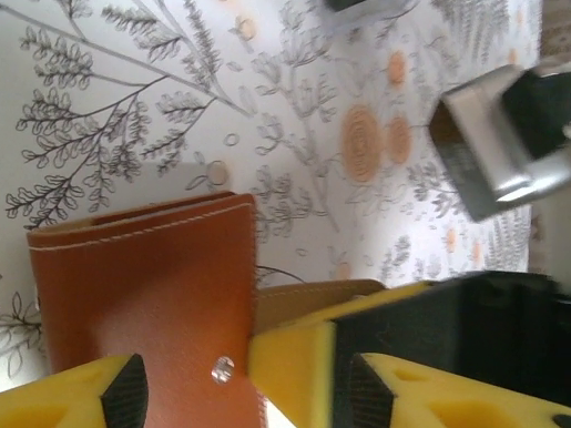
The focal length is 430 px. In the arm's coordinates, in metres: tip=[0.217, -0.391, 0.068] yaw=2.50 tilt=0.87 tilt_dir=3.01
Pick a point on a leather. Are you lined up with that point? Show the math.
Leather: pixel (153, 281)
Where the gripper would land if lowered vertically: (160, 338)
Offset right in the picture ~ -0.002 m
Offset up in the picture ~ 0.016 m
Picture right, in the arm's axes = (cos(yaw), sin(yaw)) = (cos(2.50), sin(2.50)) = (-0.801, 0.598)
Picture up, in the arm's axes = (-sin(yaw), cos(yaw)) = (-0.598, -0.801)
Move = offset right * picture right + offset up * picture up = -0.002 * (-0.801, 0.598) + 0.016 * (-0.598, -0.801) = (-0.008, -0.014) m
Goal = tip + move = (0.217, -0.391) + (-0.008, -0.014) = (0.209, -0.405) m
Length of the move = sqrt((-0.008)**2 + (-0.014)**2) = 0.016 m
Lined up (within 0.02 m)? 0.016 < 0.02, so yes
